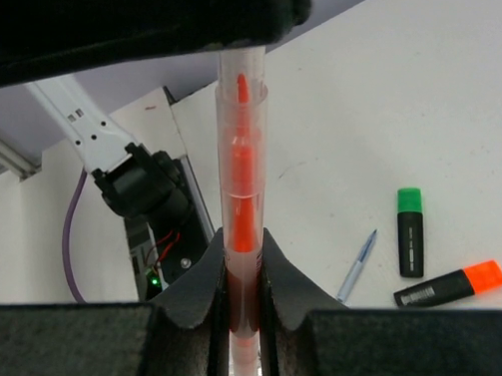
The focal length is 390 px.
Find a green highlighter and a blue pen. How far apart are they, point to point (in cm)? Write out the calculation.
Green highlighter: pixel (408, 196), depth ≈ 45.2 cm
Blue pen: pixel (351, 279), depth ≈ 43.5 cm
Offset in the image plane ≈ 11.5 cm
Depth offset = 45.2 − 43.5 = 1.7 cm
Total distance = √(offset in the image plane² + depth offset²) = √(11.5² + 1.7²) = 11.6 cm
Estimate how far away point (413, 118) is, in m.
0.529
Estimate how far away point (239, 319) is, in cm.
11.4
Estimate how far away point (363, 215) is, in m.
0.476
